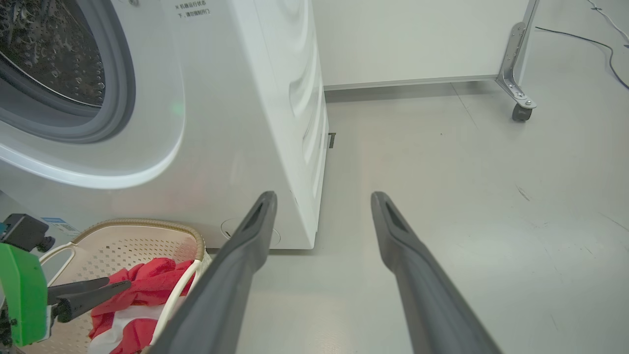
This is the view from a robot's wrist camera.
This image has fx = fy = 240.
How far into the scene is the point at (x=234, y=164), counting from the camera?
About 12.8 in.
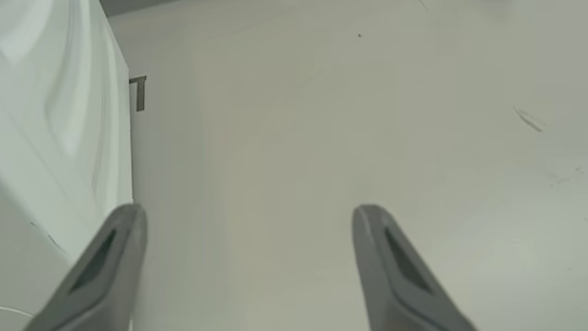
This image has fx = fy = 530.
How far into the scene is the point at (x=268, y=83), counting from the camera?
About 29.0 in.
